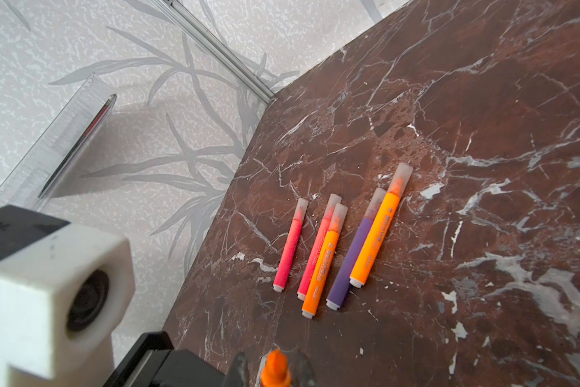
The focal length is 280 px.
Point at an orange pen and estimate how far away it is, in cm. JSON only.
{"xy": [330, 241], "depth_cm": 33.5}
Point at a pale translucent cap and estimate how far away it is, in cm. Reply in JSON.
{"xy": [404, 171], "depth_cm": 29.8}
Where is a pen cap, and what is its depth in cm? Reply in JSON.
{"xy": [379, 193], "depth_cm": 30.8}
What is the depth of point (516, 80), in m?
0.260
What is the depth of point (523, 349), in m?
0.173
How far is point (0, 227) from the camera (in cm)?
8.2
